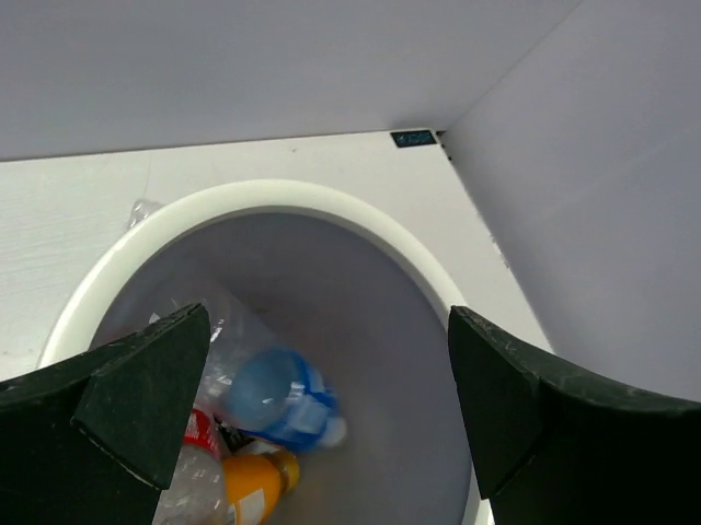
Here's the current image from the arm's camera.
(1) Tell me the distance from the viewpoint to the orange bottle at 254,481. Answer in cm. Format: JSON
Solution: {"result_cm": 31}
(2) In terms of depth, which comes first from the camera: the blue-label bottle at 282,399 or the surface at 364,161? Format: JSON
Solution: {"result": "blue-label bottle at 282,399"}
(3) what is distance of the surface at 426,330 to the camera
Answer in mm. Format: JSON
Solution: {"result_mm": 306}
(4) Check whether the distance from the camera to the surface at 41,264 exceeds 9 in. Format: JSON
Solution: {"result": true}
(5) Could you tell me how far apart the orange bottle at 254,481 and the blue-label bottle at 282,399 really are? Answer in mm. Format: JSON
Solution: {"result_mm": 60}
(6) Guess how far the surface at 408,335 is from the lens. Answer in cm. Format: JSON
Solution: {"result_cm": 32}
